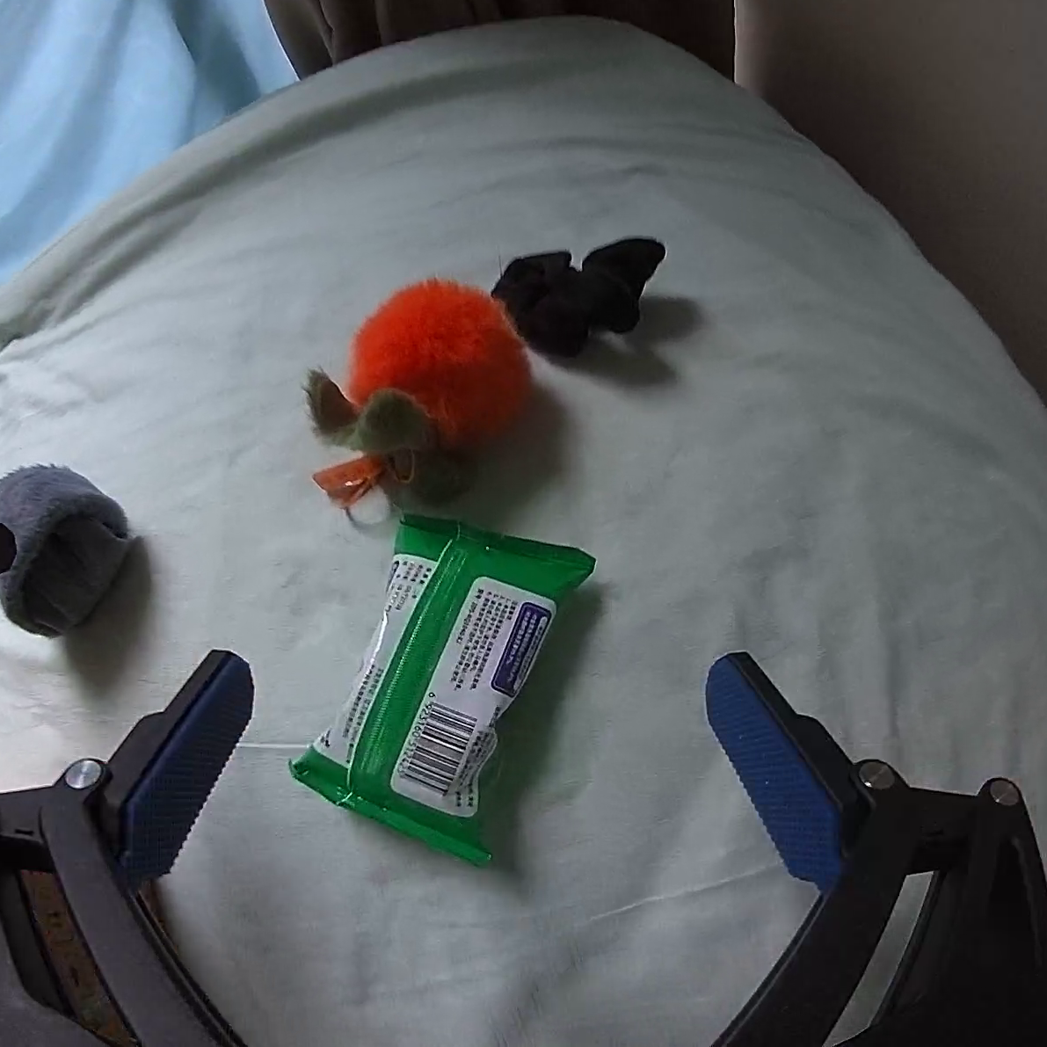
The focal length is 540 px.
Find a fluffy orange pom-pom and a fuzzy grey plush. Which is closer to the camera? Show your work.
Fluffy orange pom-pom: pixel (441, 342), depth ≈ 17.6 cm
Fuzzy grey plush: pixel (70, 533), depth ≈ 19.9 cm
Comparison: 17.6 < 19.9
Answer: fluffy orange pom-pom
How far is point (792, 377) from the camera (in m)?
0.194
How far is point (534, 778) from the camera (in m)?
0.163
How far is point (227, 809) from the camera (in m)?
0.177
